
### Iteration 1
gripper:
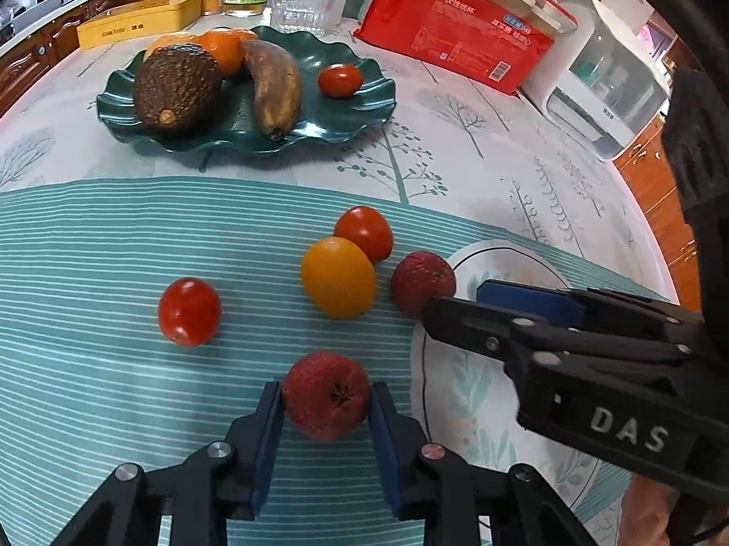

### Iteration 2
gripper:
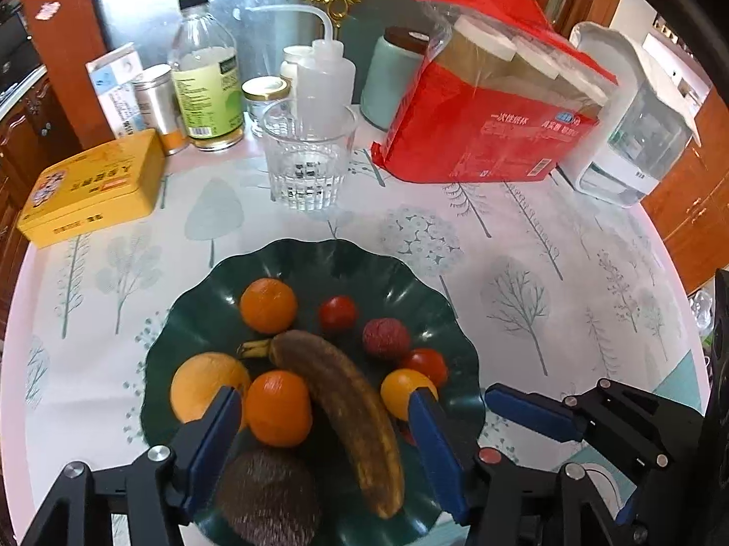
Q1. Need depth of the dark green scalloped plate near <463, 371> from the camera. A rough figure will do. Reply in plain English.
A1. About 8 inches.

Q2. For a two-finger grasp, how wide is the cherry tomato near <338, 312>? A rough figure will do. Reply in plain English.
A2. Looks like 1 inch.

